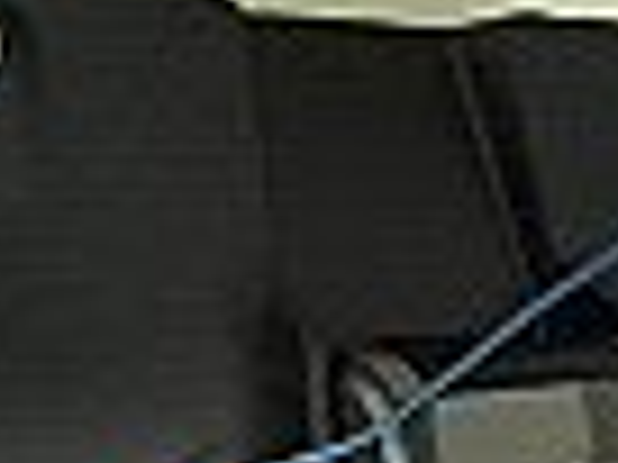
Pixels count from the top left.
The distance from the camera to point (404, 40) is 615 mm.
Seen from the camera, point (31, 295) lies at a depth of 416 mm.
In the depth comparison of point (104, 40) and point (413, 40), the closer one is point (104, 40).
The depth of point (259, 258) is 454 mm.
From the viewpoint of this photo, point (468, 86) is 611 mm away.
